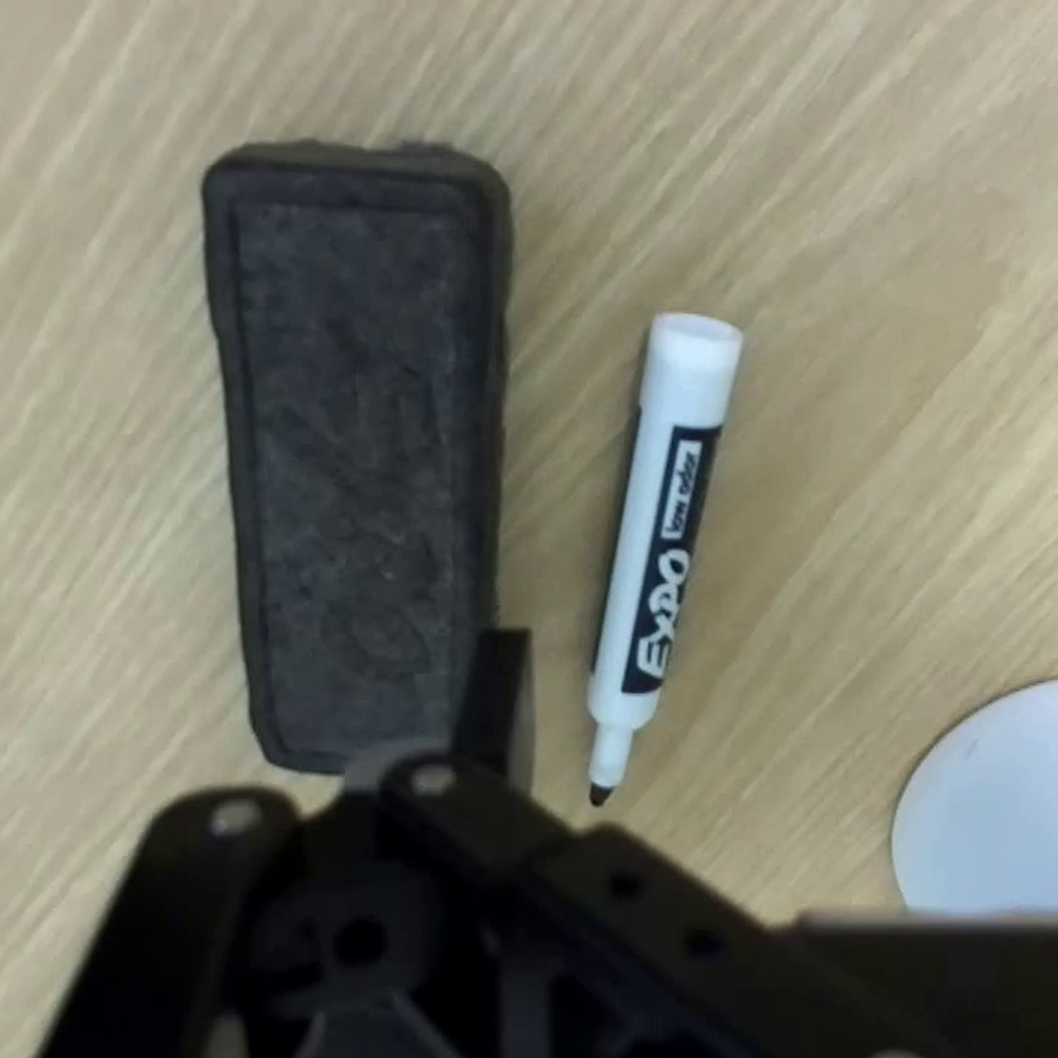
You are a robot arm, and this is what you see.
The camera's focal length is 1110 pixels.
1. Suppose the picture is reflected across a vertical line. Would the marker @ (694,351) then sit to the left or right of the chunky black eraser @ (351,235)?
left
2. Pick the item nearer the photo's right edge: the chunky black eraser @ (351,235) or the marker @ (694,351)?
the marker
